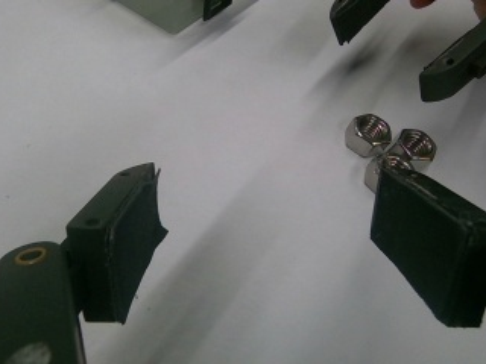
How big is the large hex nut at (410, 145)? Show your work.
Physical span ≈ 2.1 cm
Opposite edges: (397, 138), (434, 158)
Apparent span = √((434 − 397)² + (158 − 138)²) = 42 px
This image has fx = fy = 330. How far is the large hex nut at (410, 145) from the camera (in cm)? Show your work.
Depth = focal length × physical span ÷ apparent span = 330 × 2.1 ÷ 42 = 16.5 cm
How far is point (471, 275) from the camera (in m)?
0.066
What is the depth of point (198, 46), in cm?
21.0
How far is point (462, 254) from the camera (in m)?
0.066
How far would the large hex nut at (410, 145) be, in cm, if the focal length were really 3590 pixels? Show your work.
Depth = focal length × physical span ÷ apparent span = 3590 × 2.1 ÷ 42 = 179.5 cm
